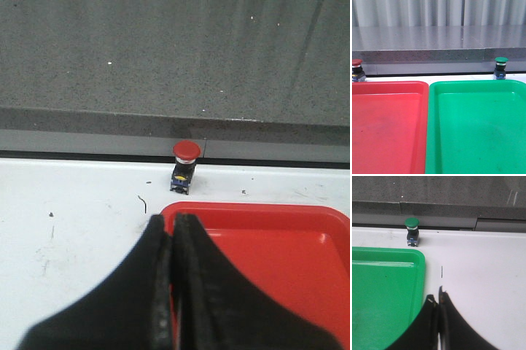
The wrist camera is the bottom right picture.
Question: Does the green button @ (411, 231) lie closer than 40 inches to the tips of the claw? Write 1 for yes and 0 for no.
Answer: 1

